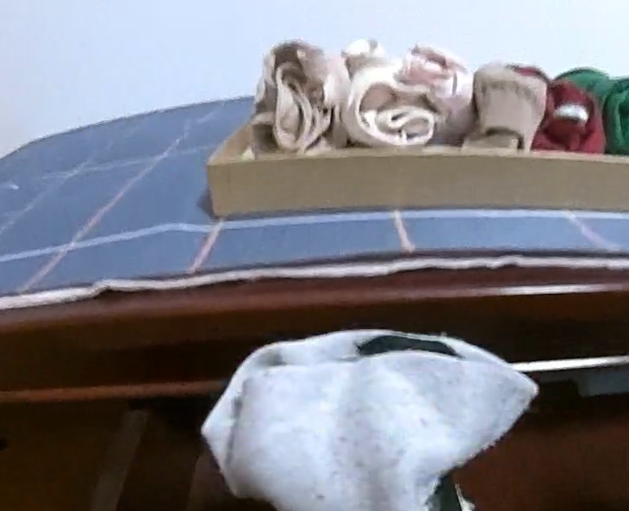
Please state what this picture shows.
The picture shows a shallow tan box of rolled fabric items on a blue checked cloth, with a whitish fabric-like object in the foreground.
The point seen at (363, 447) — depth? (Unit: mm) Digits only.
95
how far away is the cardboard tray seen at (475, 184) from the camera in this shot
(Unit: mm) Digits only.
255
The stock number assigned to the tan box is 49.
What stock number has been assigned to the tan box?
The stock number assigned to the tan box is 49.
Straight-line distance, the blue checked cloth seen at (44, 232) to pixel (11, 107)? (Unit: mm) Digits only.
580
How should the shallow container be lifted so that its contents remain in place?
It should be kept level and supported from beneath so that the rolled items do not tumble out.
Where along the depth axis is the blue checked cloth seen at (44, 232), counting from the camera? (Unit: mm) Digits only.
305
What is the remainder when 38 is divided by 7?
The remainder is 3.
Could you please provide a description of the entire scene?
A shallow tan box holding rolled fabric items in beige, pink, red and green rests on a surface covered with a blue checked cloth. Below the edge of the cloth is dark reddish-brown wood, and a whitish, fabric-like object appears in front of it. A plain pale wall forms the background.
